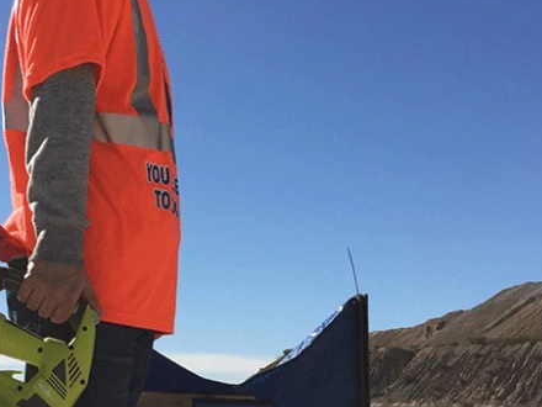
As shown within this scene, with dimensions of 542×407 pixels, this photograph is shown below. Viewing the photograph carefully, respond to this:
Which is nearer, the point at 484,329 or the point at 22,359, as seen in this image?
the point at 22,359

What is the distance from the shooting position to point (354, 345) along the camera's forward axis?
4.22m

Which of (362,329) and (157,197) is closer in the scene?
(157,197)

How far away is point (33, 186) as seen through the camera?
195 centimetres

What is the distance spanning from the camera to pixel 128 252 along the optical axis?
2.08 m

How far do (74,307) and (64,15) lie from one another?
561mm

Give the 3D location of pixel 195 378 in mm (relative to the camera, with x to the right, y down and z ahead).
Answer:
(-294, 667, 4106)

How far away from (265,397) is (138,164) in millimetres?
2172

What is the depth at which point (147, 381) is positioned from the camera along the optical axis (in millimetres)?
4127

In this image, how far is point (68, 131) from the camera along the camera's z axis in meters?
1.96

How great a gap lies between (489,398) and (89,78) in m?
59.5

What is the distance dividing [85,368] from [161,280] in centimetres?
25

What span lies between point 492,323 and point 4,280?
78.8 metres

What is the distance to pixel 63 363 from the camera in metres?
1.99

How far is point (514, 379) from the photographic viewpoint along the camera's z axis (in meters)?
60.5

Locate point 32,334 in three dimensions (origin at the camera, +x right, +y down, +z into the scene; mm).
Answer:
(-459, 253, 2022)

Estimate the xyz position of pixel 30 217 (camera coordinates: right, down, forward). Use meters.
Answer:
(-0.49, 0.03, 2.13)

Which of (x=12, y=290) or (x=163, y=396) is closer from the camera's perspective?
(x=12, y=290)

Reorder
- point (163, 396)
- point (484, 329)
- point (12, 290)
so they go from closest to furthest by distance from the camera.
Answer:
point (12, 290)
point (163, 396)
point (484, 329)

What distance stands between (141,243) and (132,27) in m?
0.45

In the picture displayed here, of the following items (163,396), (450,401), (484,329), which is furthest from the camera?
(484,329)

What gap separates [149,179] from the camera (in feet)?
6.98

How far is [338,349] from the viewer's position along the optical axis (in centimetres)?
422
